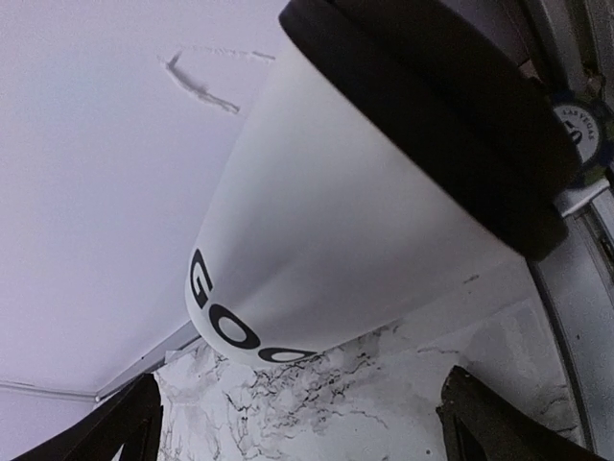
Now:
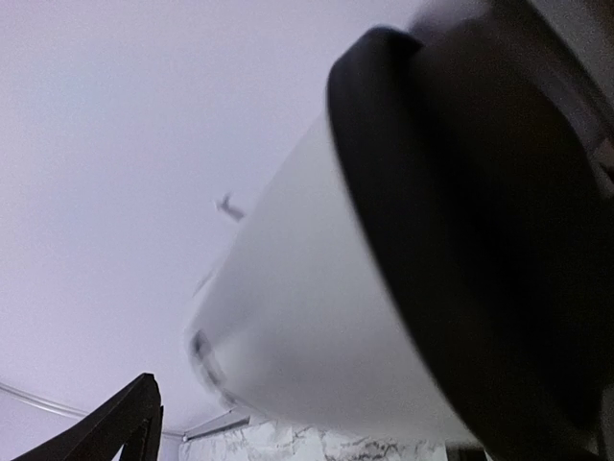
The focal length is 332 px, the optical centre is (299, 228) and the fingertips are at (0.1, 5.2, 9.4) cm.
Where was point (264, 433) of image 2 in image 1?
[182, 367]
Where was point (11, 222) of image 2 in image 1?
out of view
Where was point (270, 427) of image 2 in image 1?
[189, 359]
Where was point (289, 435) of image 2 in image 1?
[211, 361]
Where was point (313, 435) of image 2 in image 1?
[237, 354]
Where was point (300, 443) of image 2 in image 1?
[225, 366]
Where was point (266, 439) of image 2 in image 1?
[185, 372]
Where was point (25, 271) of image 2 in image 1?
out of view
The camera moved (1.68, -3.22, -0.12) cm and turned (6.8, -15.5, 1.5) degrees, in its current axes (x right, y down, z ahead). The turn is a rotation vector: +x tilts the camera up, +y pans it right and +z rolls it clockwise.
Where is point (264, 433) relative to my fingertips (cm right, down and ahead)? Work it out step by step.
Match in image 1: (182, 367)
Lens distortion: too large to triangulate
Depth ≈ 25.7 cm
Right of the camera ≈ -3.1 cm
Down from the camera ≈ 18.3 cm
From the fingertips = (right, down, depth) − fingertips = (-3.1, 18.3, 25.7) − (0.1, 5.2, 9.4) = (-3.2, 13.1, 16.3) cm
Would the fingertips close on that exact spot? no
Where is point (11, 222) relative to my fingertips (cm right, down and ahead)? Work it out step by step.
Match in image 1: out of view, so can't triangulate
Depth ≈ 12.6 cm
Right of the camera ≈ -14.8 cm
Down from the camera ≈ -0.3 cm
From the fingertips = (right, down, depth) − fingertips = (-14.8, -0.3, 12.6) − (0.1, 5.2, 9.4) = (-14.9, -5.5, 3.2) cm
Would the fingertips close on that exact spot? no
